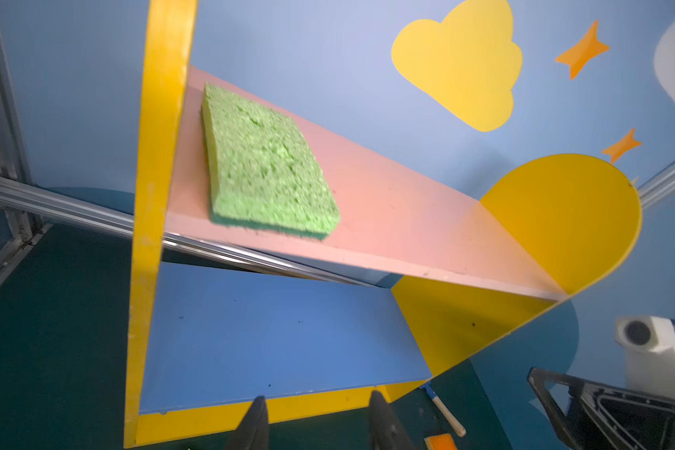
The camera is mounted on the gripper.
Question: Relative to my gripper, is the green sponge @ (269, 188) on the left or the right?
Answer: Going by the photo, left.

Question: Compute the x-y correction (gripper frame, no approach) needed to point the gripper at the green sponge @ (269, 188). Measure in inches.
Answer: You'd move 0.9 inches left and 2.2 inches up.

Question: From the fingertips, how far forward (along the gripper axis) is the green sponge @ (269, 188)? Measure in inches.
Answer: 2.7 inches forward.

